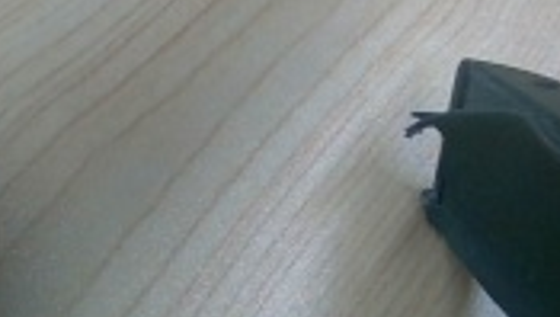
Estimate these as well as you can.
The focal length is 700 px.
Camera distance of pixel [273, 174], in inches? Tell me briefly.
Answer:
Somewhere near 4 inches.
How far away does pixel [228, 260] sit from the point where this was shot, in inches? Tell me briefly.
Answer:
Roughly 4 inches.
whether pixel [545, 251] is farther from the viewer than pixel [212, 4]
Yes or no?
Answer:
No.
